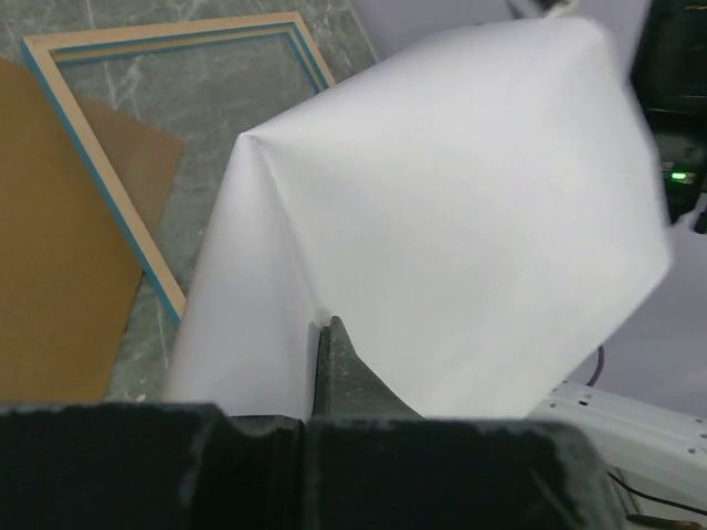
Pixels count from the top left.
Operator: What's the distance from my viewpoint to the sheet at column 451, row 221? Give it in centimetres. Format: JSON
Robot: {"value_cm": 17.5}
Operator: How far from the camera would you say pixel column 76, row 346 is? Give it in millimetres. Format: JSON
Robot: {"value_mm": 396}
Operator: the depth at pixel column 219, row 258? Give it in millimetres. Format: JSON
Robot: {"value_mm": 106}
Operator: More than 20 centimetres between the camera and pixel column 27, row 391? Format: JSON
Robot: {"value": true}
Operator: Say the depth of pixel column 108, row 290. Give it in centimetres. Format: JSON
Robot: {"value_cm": 42.3}
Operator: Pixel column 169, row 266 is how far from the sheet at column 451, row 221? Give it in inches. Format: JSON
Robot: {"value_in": 14.3}
